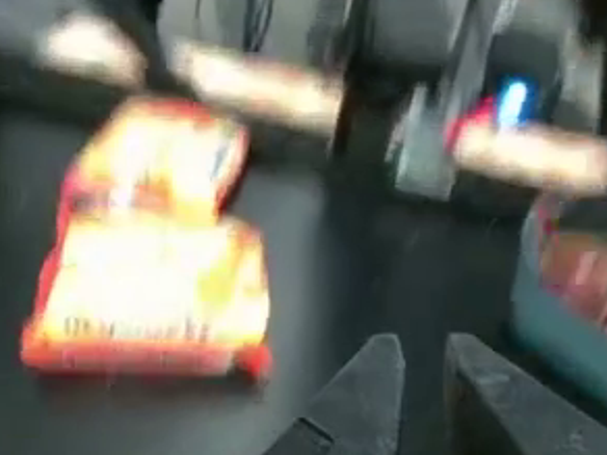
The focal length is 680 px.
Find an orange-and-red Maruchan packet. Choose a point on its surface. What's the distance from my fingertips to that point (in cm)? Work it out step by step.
Where the fingertips would meet: at (438, 370), depth ≈ 10.9 cm
Orange-and-red Maruchan packet: at (152, 302), depth ≈ 38.2 cm
Ahead = object depth - fingertip depth = 38.2 - 10.9 = 27.3 cm
Right of the fingertips ≈ -13.4 cm
Down from the fingertips ≈ 0.8 cm
Straight-line distance = √(ahead² + right² + down²) = √(27.3² + (-13.4)² + 0.8²) = 30.4 cm
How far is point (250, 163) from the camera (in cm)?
58.1
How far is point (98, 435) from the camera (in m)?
0.35
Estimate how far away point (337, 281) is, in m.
0.48
